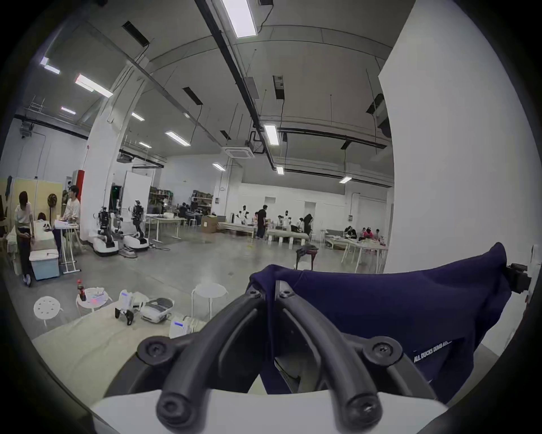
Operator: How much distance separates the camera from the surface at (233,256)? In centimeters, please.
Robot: Roughly 421.5cm
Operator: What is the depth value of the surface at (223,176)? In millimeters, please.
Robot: Roughly 9377mm
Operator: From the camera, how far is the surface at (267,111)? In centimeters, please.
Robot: Roughly 554.5cm
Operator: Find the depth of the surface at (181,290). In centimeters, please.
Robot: Roughly 196.0cm
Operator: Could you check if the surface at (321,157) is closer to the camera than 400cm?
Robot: No
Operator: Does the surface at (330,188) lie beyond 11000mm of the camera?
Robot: No
